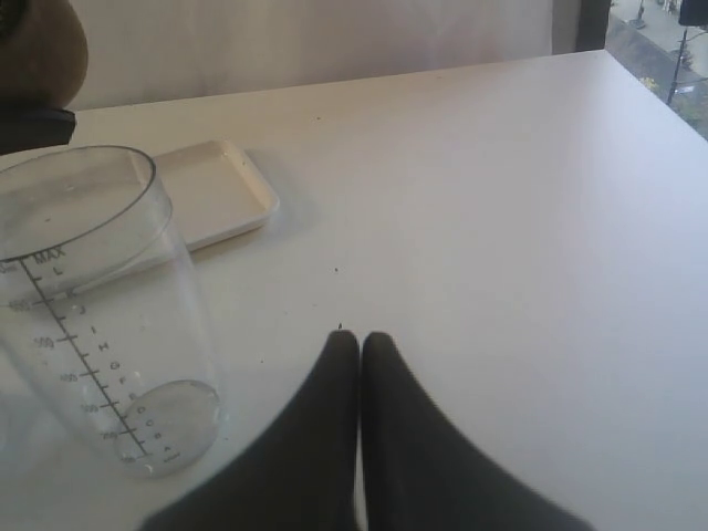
Q: If the white tray seen at column 222, row 198 were shoved to the right across the picture, would it head toward the middle or the edge?
A: the middle
Q: If only the gripper can be moved, which way, left or right, should it go in the camera image to line up with the measuring cup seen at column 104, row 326?
A: left
Q: Measuring the gap starting at the gripper and ending at the measuring cup, which direction would the ruler point, from the camera's view, left or right?
A: left
